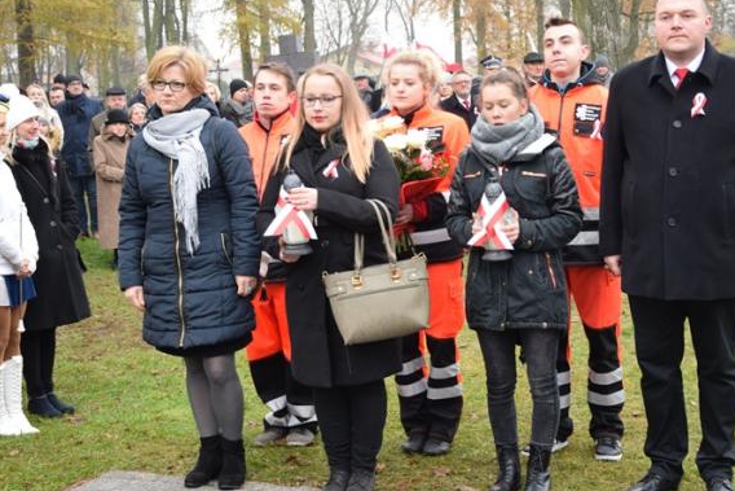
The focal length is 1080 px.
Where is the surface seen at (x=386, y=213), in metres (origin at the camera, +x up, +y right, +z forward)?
(0.15, 0.09, 5.04)

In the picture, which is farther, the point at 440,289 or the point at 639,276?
the point at 440,289

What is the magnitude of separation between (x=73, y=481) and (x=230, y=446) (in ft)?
3.20

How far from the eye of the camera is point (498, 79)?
511 cm

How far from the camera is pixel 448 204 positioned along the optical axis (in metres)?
5.33

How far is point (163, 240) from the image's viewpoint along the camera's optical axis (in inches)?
208

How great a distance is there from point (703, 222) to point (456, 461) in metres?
1.96

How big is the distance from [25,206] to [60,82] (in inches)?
365

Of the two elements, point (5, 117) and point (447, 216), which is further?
point (5, 117)

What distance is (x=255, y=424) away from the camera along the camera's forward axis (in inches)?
271

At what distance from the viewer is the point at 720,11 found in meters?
36.3

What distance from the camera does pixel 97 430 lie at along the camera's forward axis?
6.88 metres

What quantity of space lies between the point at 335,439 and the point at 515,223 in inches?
54.8

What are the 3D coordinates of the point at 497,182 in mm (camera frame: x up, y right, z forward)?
(297, 610, 5062)

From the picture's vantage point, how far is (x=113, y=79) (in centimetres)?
4738

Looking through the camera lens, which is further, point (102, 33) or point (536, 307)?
point (102, 33)

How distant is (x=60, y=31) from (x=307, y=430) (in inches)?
641

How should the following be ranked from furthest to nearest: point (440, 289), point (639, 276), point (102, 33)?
point (102, 33) > point (440, 289) > point (639, 276)

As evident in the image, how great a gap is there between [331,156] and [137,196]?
1.01m

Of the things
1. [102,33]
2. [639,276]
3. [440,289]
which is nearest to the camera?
[639,276]

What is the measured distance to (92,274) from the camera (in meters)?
13.5

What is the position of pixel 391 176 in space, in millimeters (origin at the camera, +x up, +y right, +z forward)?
(326, 114, 5145)

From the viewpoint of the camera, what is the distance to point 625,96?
4933 millimetres
